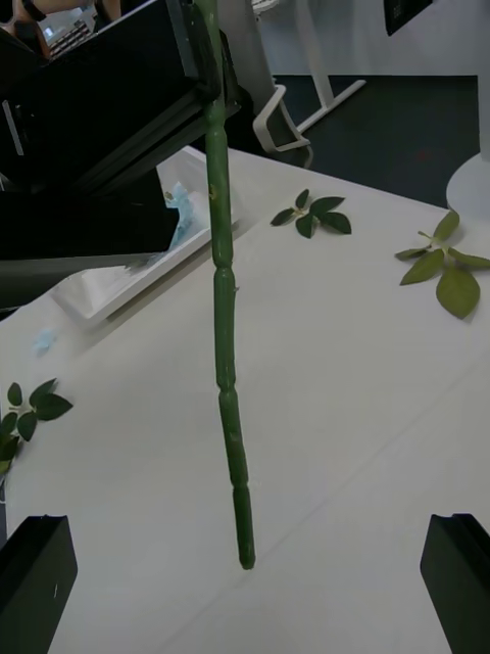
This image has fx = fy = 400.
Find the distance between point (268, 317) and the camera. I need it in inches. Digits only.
22.1
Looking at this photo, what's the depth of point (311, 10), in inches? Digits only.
104.2
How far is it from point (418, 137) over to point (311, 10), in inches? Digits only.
55.1
